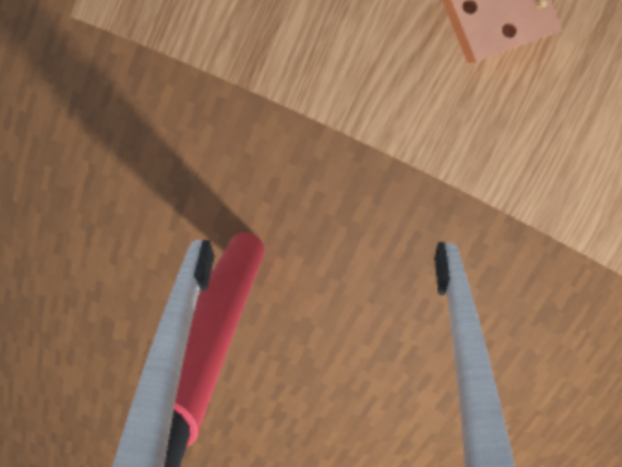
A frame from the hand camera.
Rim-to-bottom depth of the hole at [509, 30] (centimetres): 2.1 centimetres
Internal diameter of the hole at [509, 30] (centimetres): 1.5 centimetres
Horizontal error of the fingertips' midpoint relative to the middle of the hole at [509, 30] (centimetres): 19.0 centimetres
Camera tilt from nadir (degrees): 20 degrees
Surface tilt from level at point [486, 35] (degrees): 0 degrees
